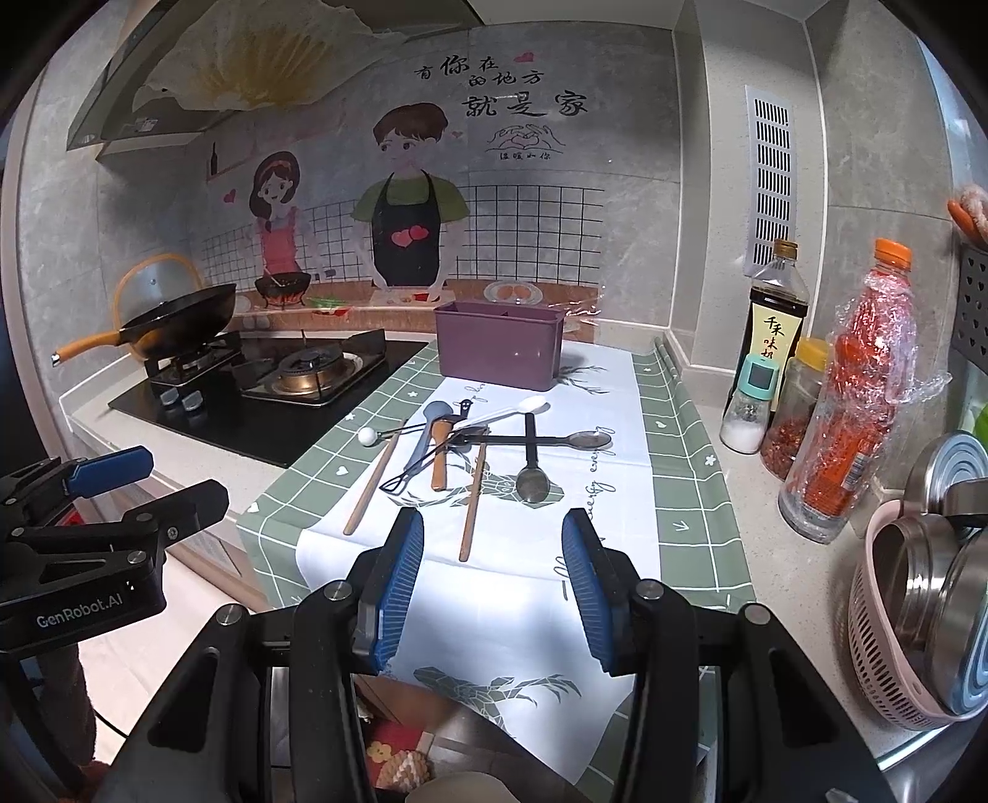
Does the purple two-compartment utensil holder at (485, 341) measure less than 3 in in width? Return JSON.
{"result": false}
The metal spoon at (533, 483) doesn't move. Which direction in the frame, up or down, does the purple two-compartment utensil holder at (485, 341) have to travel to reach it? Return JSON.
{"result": "down"}
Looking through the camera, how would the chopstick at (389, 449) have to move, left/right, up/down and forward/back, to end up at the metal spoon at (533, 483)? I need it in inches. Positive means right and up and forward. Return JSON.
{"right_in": 6.2, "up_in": -1.1, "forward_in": -2.0}
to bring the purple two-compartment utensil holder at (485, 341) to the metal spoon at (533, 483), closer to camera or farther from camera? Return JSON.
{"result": "closer"}
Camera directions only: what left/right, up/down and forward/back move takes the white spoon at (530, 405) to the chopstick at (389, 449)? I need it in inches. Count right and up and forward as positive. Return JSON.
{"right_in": -6.6, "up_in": -2.1, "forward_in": -3.4}
